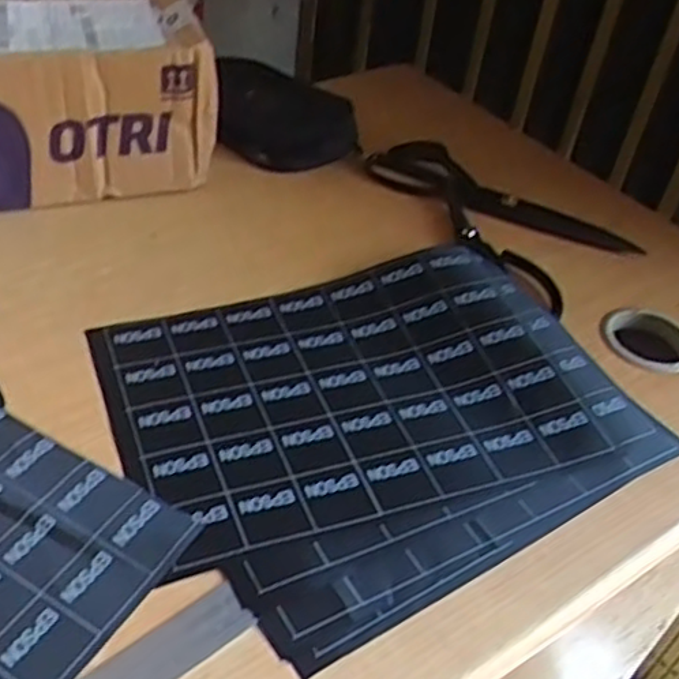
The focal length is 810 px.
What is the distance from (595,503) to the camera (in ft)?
1.598

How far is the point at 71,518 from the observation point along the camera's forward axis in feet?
1.435

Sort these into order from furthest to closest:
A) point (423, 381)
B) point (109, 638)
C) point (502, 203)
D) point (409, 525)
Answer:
point (502, 203)
point (423, 381)
point (409, 525)
point (109, 638)

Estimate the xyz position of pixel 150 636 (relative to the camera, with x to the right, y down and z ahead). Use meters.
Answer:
(-0.094, 0.148, 0.398)

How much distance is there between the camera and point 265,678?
38.5 centimetres

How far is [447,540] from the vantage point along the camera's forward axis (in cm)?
45.4

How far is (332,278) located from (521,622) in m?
0.292

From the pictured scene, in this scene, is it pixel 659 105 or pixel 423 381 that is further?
pixel 659 105

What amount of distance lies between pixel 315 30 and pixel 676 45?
55.0cm

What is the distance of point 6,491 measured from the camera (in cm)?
44.6

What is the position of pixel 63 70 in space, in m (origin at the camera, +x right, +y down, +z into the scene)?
(-0.203, -0.198, 0.593)

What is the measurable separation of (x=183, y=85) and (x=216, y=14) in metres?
0.589

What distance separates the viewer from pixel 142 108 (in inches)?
25.12

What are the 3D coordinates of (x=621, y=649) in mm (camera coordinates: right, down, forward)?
(279, 309, 819)

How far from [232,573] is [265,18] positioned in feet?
3.099

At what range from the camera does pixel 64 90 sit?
1.984ft

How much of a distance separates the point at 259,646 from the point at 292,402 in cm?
16.9

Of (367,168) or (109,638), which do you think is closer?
(109,638)

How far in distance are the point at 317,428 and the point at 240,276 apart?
0.544 feet

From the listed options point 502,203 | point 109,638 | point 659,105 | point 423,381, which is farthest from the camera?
point 659,105

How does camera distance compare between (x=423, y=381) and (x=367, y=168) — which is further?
(x=367, y=168)

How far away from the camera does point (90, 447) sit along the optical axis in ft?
1.571

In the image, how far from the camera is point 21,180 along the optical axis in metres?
0.636
